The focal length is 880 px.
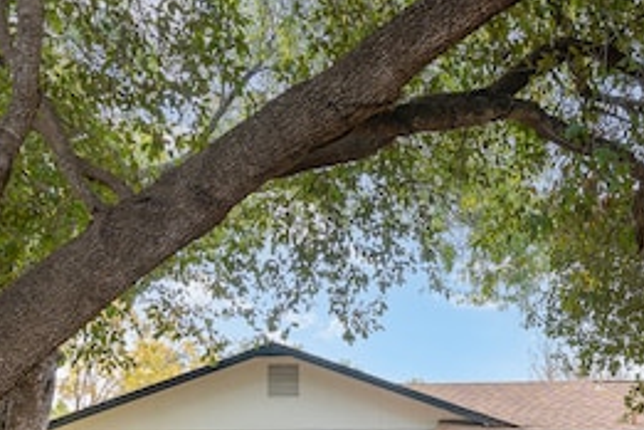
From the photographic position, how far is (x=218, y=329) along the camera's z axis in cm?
1138

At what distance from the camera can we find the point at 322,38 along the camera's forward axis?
8.04 m

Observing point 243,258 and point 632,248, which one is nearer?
point 632,248

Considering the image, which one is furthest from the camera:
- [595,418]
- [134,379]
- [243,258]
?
[134,379]

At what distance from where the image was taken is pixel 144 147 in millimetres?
8092

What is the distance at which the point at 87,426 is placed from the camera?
50.0ft

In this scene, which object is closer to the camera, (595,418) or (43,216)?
(43,216)

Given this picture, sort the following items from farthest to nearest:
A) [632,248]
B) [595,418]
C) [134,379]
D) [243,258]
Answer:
[134,379] → [595,418] → [243,258] → [632,248]

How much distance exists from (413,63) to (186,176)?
1.30 m

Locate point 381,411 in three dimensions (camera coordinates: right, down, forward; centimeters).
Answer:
(97, 325, 1434)

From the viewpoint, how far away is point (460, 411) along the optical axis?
13.7m

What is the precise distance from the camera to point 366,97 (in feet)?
15.2

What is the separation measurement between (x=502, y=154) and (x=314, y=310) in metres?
3.25

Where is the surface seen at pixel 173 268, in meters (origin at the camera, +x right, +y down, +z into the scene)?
(-1.64, 0.64, 10.53)

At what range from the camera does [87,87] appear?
7.53m

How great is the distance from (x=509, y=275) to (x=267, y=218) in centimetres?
515

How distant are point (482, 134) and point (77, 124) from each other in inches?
128

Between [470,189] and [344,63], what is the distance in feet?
12.1

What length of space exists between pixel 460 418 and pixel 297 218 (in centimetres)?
573

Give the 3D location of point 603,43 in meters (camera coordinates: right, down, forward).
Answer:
(1.77, -1.09, 5.47)

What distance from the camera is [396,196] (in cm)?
835

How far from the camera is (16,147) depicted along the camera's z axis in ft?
15.8
